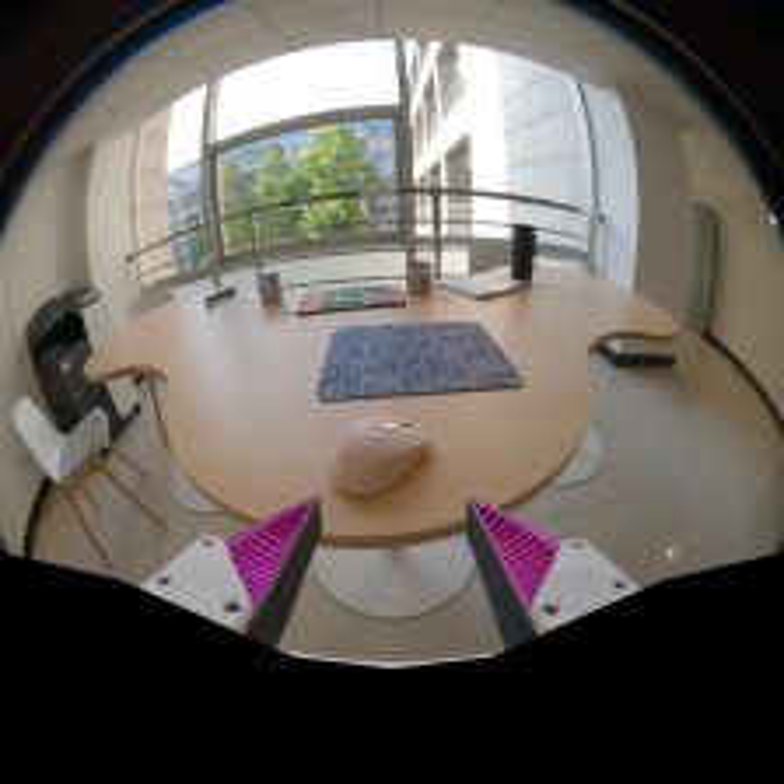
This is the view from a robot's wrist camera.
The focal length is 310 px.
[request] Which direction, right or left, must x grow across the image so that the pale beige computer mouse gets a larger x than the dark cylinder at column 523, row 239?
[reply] Left.
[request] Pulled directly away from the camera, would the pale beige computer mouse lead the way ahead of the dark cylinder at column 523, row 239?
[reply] No.
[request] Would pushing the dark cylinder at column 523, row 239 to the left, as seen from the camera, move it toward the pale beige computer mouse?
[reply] Yes.
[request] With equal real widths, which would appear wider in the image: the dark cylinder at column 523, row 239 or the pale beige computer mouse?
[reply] The pale beige computer mouse.
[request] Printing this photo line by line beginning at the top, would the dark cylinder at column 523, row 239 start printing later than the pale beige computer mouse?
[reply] No.
